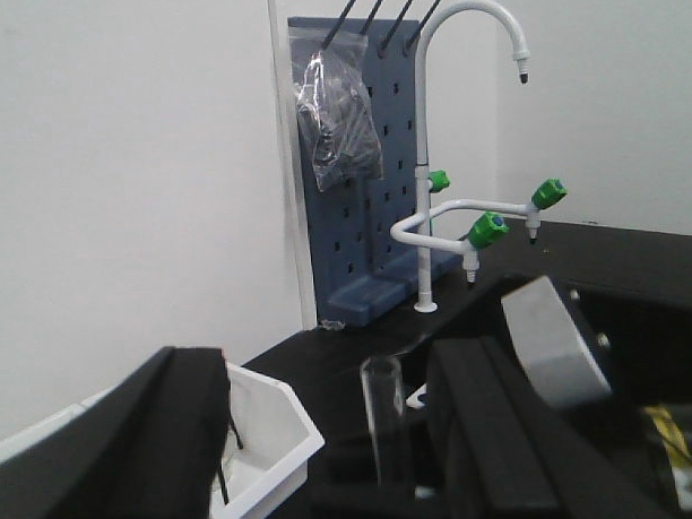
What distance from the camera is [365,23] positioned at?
0.984m

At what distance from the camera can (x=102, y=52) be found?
668 mm

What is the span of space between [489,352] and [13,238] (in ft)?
2.117

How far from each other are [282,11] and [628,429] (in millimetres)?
816

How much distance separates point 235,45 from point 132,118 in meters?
0.210

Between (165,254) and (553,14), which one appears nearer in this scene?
(165,254)

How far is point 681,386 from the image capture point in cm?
106.7

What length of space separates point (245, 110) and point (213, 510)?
57.1 centimetres

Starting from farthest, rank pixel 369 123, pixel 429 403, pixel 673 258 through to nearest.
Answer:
1. pixel 673 258
2. pixel 369 123
3. pixel 429 403

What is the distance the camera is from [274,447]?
2.241 ft

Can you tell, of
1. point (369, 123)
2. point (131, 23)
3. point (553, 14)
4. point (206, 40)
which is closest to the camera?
point (131, 23)

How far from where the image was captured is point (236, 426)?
0.722m

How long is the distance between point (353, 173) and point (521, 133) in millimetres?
798

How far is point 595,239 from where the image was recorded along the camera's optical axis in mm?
1426

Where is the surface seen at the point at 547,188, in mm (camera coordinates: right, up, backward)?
(352, 124, -979)

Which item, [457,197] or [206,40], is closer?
[206,40]

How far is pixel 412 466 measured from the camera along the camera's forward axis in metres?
0.272

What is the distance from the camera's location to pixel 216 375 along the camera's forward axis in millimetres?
117

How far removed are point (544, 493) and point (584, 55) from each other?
1541 mm

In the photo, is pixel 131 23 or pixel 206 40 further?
pixel 206 40

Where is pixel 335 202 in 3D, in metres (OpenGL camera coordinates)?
(-0.018, 0.104, -1.022)

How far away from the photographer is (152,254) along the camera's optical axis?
2.514 ft

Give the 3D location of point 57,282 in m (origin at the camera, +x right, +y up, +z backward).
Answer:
(-0.347, -0.027, -0.669)
